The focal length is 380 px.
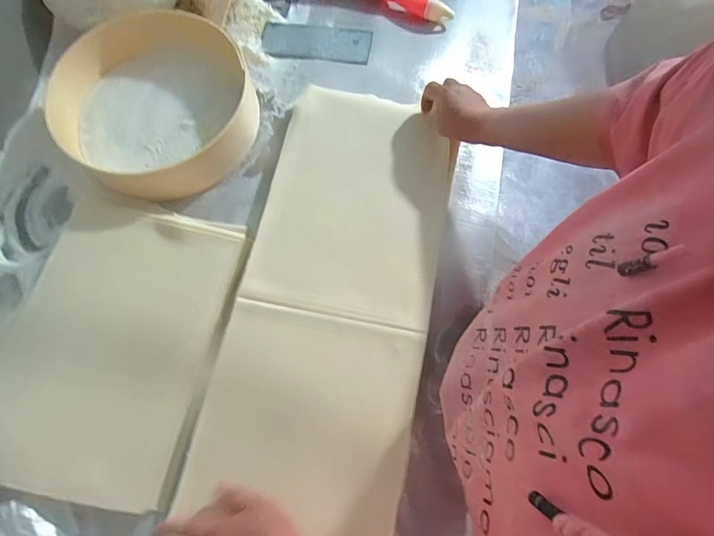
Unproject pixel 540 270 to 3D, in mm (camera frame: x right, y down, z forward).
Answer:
(146, 2, 302)

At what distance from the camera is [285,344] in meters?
0.50

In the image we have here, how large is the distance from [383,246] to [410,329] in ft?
0.43

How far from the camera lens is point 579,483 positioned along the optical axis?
19.2cm

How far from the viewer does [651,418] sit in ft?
0.55

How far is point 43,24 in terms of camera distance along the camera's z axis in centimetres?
62.6

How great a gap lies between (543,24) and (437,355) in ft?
6.84

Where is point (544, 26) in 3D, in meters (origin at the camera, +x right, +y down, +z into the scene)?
(0.932, -1.201, 1.891)

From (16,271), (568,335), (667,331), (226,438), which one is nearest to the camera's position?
(667,331)

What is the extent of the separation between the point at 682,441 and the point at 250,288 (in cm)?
45.4

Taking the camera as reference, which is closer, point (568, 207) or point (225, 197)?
point (225, 197)

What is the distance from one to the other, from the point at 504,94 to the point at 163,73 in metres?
0.58

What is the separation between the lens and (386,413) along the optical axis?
0.48 m

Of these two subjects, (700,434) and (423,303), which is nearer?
(700,434)

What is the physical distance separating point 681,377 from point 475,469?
0.609ft

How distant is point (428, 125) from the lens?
23.36 inches

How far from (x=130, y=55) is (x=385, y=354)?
2.095ft

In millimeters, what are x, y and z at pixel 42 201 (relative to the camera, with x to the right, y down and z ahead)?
(-494, -105, 597)

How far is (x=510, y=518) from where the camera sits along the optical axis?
0.788 ft

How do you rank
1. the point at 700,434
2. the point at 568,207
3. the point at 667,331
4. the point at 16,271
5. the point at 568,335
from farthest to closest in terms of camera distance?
the point at 568,207, the point at 16,271, the point at 568,335, the point at 667,331, the point at 700,434

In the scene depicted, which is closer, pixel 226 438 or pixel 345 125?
pixel 226 438

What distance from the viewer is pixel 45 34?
63.3 cm

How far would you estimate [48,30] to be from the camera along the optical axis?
634 millimetres
